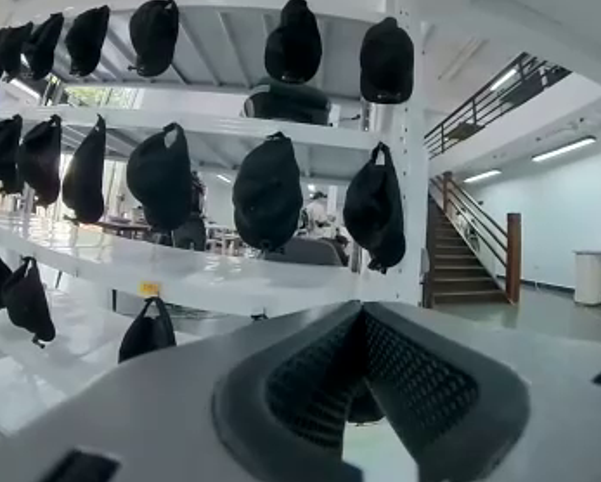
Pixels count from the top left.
Question: Is the surface at <581, 290> more than 5 m from where the picture was taken? Reply YES or NO.
Answer: NO

Question: What's the z-distance of the surface at <187, 26> from the camera? (in m) Leave out the unit.
Answer: 0.714

Question: How far is the surface at <468, 175> from where the picture was taken? (in m) Leave out the unit.
Answer: 4.481

Question: Distance from camera to the surface at <277, 260>: does it exceed 2 m? Reply YES or NO.
Answer: NO

Question: Distance, the surface at <511, 266> to the surface at <187, 26>? (in m) Leave out the unit.
Answer: 3.956

Question: How far do you reckon the surface at <383, 378> is from the surface at <581, 290>? (in m) Leave out the unit.
Answer: 4.122

Question: Taking 0.3 m as the threshold, is the surface at <200, 120> beyond it from the camera? Reply YES or NO.
Answer: YES

Question: Determine the distance from the surface at <277, 260> to the surface at <468, 175>. (in m) Leave out the unit.
Answer: 4.985

